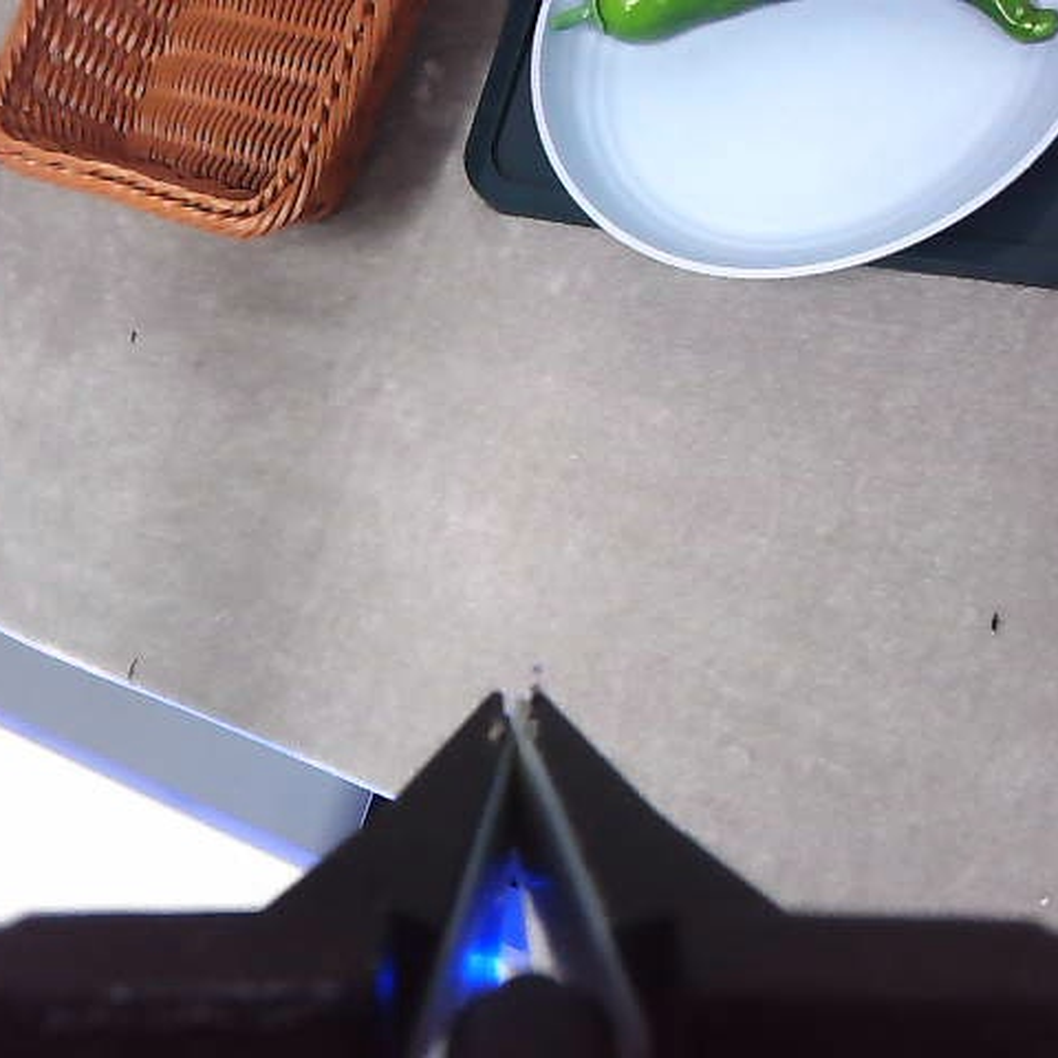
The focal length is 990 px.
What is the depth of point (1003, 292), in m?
0.340
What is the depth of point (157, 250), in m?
0.485
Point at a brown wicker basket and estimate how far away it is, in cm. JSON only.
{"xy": [221, 115], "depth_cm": 47.3}
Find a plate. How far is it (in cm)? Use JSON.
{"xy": [799, 137], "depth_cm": 37.0}
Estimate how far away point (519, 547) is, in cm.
38.8
